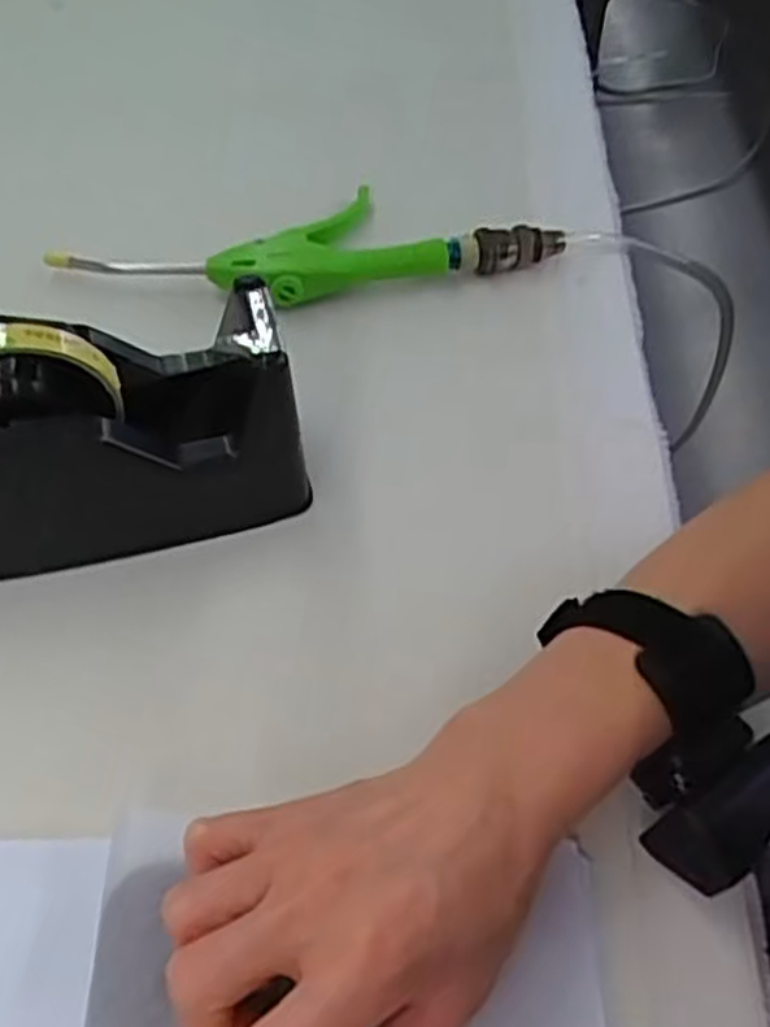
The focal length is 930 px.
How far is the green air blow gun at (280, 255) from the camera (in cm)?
51.7
